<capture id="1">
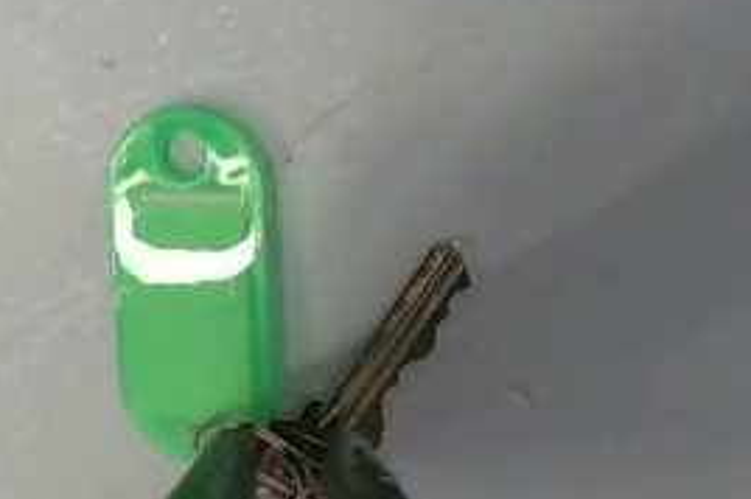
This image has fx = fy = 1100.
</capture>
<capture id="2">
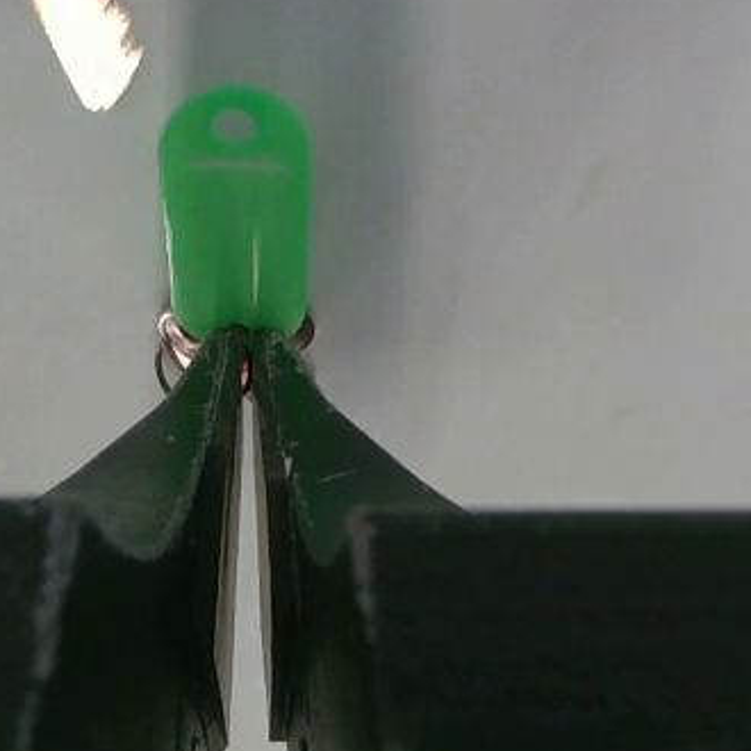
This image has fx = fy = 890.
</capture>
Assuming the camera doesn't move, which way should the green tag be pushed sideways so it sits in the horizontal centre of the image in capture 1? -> Right.
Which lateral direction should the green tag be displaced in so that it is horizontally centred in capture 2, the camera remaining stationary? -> Right.
